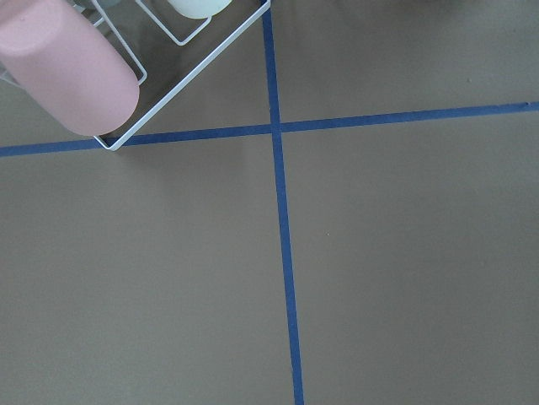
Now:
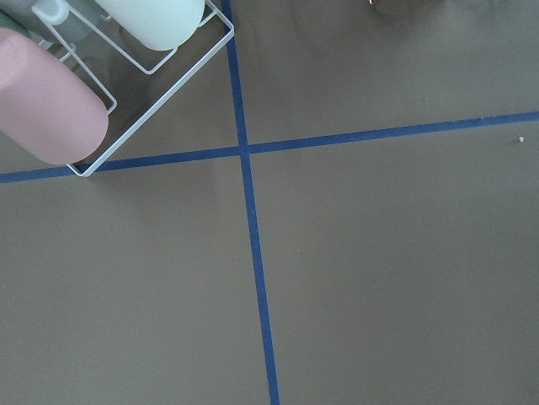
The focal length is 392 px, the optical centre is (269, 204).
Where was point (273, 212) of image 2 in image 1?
[303, 194]
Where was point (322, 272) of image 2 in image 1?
[352, 258]
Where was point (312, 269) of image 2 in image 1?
[342, 255]
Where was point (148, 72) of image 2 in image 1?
[180, 42]
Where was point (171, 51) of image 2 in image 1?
[205, 20]
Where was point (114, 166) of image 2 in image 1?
[142, 141]
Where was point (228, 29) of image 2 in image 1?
[264, 0]
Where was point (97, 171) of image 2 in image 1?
[124, 145]
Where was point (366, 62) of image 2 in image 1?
[409, 38]
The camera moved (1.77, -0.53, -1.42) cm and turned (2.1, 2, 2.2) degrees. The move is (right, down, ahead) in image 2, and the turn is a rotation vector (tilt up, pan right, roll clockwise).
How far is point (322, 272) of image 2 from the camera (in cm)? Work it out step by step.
Same point in image 1: (352, 258)
Lens distortion: small
Without the rotation = (352, 258) rotated by (-2.1, -2, -2.2) degrees = (341, 269)
Parallax in x = 341 - 322 = 19 px
Pixels from centre = 341 - 269 = 72 px
Depth = (focal length × move right - pixels from centre × move ahead) / parallax = (392 × 1.77 - 72 × (-1.42)) / 19 = (693.84 - (-102.24)) / 19 = 796.08 / 19 = 41.9 cm
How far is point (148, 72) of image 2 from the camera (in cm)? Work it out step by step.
Same point in image 1: (180, 42)
Lens distortion: small
Without the rotation = (180, 42) rotated by (-2.1, -2, -2.2) degrees = (161, 61)
Parallax in x = 161 - 148 = 13 px
Pixels from centre = 161 - 269 = -108 px
Depth = (focal length × move right - pixels from centre × move ahead) / parallax = (392 × 1.77 - (-108) × (-1.42)) / 13 = (693.84 - 153.36) / 13 = 540.48 / 13 = 41.6 cm
